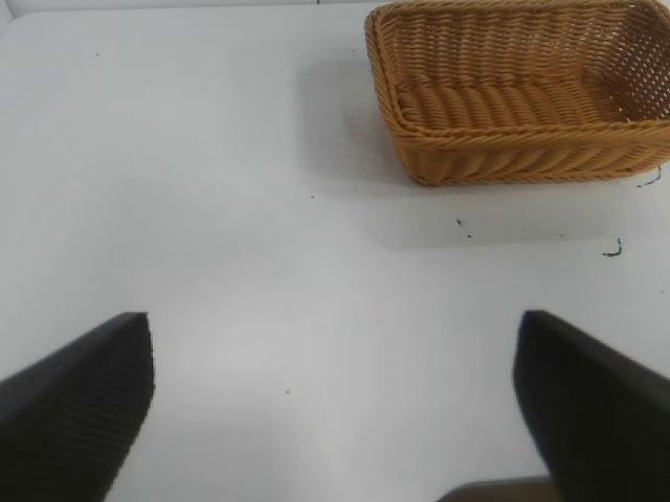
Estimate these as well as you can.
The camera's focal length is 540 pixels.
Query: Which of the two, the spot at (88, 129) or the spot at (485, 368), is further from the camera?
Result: The spot at (88, 129) is further away.
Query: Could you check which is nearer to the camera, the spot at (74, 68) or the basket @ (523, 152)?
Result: the basket @ (523, 152)
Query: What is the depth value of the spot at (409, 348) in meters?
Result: About 0.386 m.
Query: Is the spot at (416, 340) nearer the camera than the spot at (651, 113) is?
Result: Yes
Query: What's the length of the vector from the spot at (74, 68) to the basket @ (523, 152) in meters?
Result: Estimated: 0.469 m.
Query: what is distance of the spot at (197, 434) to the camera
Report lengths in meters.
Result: Depth: 0.344 m.
